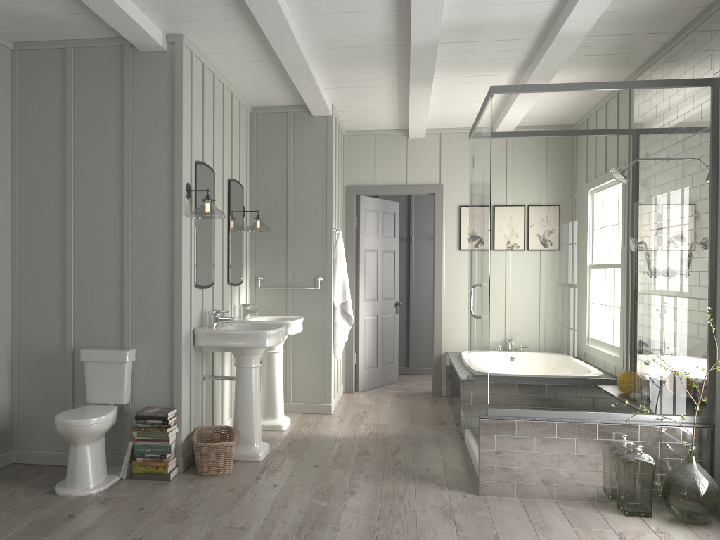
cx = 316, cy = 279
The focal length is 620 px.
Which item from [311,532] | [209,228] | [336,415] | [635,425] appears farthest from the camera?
[336,415]

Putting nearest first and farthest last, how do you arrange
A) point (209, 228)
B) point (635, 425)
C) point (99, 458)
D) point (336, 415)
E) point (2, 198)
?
1. point (635, 425)
2. point (99, 458)
3. point (2, 198)
4. point (209, 228)
5. point (336, 415)

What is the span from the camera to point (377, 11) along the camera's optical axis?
3.57 meters

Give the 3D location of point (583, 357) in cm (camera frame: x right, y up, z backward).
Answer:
(152, -44, -353)

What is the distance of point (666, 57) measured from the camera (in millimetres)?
4072

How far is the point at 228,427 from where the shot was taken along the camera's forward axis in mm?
4280

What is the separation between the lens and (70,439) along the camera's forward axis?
11.7ft

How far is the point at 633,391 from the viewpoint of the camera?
137 inches

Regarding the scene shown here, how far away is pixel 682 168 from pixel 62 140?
3.75m

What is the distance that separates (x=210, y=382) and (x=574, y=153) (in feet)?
9.43

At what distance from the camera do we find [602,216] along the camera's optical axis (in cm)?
350

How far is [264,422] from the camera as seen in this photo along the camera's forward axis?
504 cm

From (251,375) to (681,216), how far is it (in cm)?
279

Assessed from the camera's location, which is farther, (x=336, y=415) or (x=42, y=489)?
(x=336, y=415)

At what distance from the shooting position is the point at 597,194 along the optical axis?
3.51 meters

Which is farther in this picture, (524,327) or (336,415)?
(336,415)

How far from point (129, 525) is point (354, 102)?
153 inches

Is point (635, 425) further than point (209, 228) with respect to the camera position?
No

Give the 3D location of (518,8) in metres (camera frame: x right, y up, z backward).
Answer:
(1.15, 1.53, -3.52)

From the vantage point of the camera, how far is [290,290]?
18.5ft

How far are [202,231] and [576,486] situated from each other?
282 centimetres

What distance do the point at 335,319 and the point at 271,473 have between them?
2023 millimetres

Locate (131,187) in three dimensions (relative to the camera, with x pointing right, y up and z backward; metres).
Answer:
(-1.19, 0.59, -4.00)
